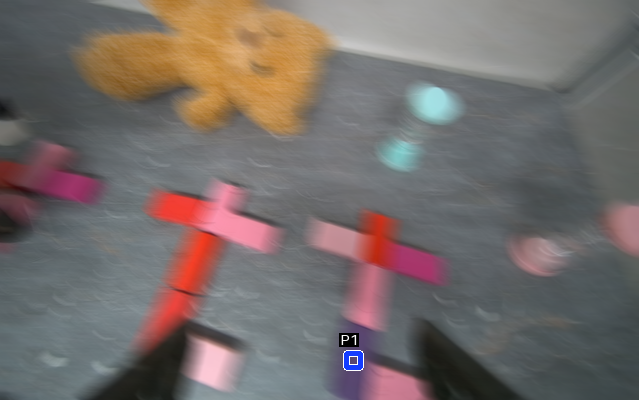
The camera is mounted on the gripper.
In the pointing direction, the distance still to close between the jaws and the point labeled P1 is 6.7 cm.
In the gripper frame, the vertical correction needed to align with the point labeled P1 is 13.6 cm down.
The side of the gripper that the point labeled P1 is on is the right.
